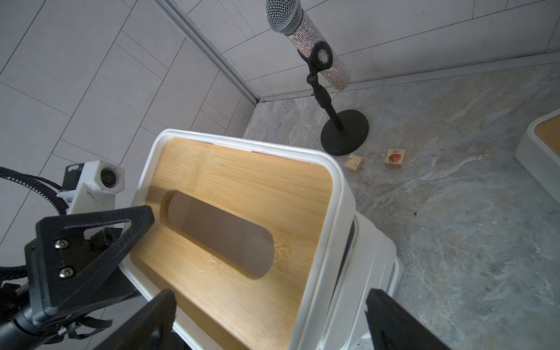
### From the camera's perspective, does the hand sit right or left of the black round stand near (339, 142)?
left

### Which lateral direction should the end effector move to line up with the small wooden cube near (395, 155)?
right

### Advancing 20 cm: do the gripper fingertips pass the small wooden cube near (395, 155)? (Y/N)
N

